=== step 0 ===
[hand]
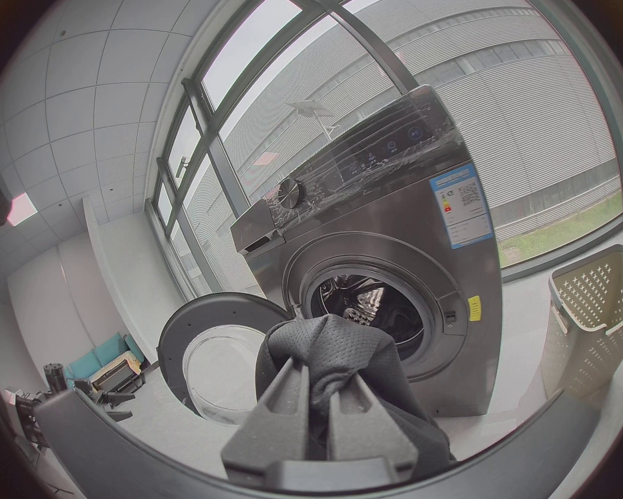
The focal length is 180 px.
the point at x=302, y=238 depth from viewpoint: 0.37 m
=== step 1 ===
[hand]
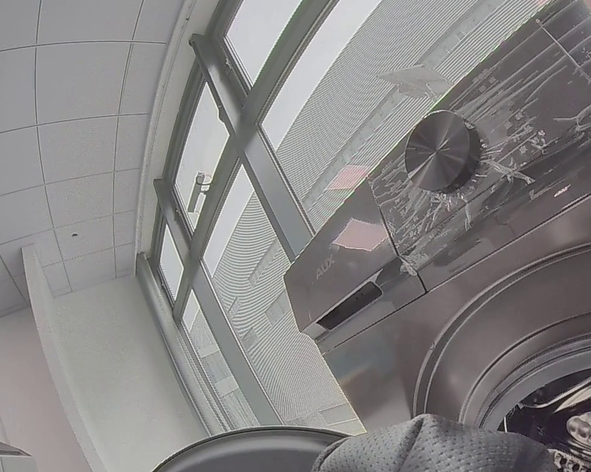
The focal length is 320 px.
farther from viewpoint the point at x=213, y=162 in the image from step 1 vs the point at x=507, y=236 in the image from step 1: The point at x=213, y=162 in the image from step 1
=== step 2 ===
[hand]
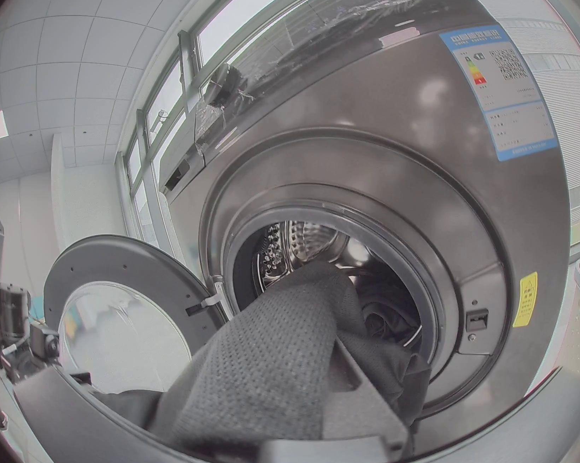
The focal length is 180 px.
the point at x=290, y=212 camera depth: 0.19 m
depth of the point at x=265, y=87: 0.16 m
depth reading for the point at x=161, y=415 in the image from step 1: 3.23 m
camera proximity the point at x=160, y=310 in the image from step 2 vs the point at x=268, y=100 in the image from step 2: The point at x=268, y=100 in the image from step 2
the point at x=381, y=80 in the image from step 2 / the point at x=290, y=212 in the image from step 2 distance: 0.15 m
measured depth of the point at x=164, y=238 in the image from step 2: 2.25 m
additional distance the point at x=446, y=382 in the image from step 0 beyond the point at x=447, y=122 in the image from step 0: 0.14 m
